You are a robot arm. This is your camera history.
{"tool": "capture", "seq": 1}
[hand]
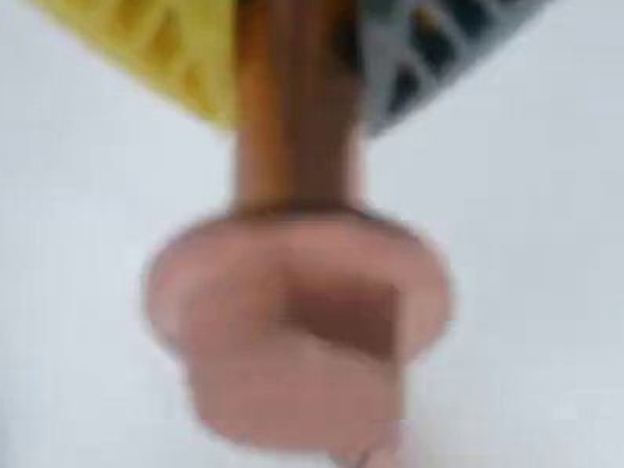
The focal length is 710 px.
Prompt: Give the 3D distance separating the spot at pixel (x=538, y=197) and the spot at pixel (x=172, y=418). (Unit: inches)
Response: 9.1

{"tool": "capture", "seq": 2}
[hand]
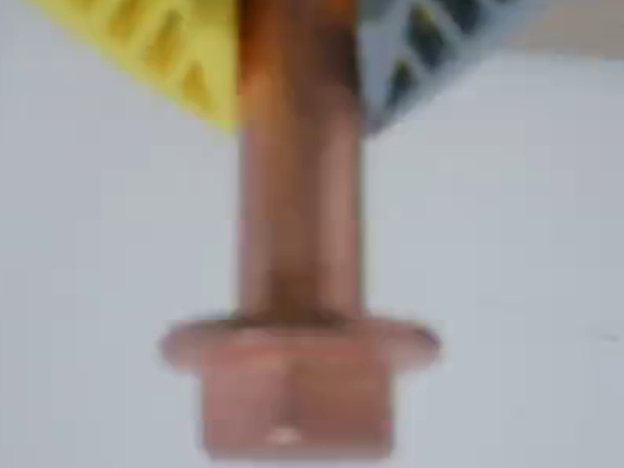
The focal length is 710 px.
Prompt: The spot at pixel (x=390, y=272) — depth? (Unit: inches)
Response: 16.5

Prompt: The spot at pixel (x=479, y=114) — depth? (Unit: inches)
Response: 16.4

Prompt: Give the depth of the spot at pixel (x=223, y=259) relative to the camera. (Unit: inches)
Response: 16.1

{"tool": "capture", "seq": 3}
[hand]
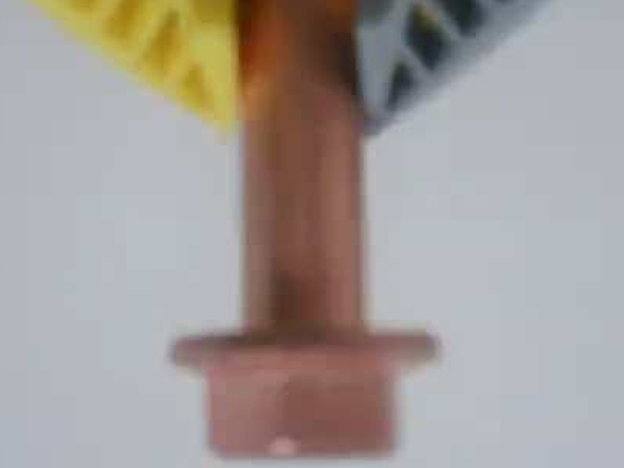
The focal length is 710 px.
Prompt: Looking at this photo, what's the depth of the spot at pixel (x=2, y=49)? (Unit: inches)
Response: 15.0

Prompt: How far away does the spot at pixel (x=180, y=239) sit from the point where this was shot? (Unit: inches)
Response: 15.1

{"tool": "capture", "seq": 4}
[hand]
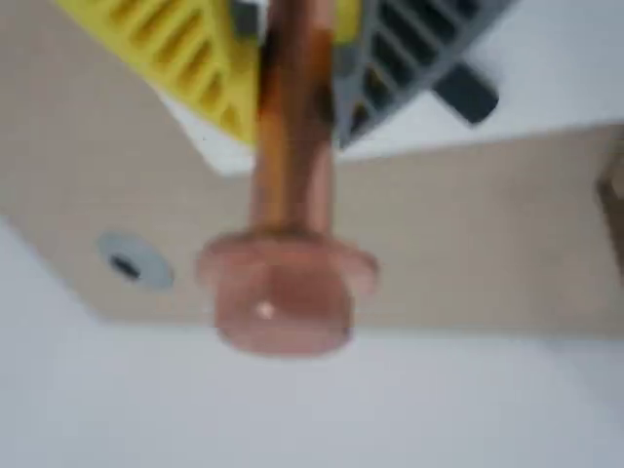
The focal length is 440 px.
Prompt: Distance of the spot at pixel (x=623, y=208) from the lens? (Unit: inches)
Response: 10.4

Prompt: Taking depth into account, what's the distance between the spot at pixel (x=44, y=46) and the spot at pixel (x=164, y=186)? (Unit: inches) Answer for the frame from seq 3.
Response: 3.8

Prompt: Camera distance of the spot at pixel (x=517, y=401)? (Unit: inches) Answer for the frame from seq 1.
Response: 14.8

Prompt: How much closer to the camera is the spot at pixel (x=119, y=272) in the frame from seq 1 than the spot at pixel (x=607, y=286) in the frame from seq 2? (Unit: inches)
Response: 2.8

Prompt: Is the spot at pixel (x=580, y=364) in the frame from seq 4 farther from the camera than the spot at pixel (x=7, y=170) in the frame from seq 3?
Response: No.

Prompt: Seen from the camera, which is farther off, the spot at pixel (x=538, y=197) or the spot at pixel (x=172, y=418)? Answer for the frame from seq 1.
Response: spot at pixel (x=538, y=197)

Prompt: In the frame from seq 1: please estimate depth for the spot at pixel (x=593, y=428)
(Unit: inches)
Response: 15.1

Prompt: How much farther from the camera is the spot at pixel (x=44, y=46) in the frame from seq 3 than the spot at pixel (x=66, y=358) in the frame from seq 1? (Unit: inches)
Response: 2.2

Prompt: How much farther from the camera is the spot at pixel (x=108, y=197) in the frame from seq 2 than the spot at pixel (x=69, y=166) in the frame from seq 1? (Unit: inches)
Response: 2.5

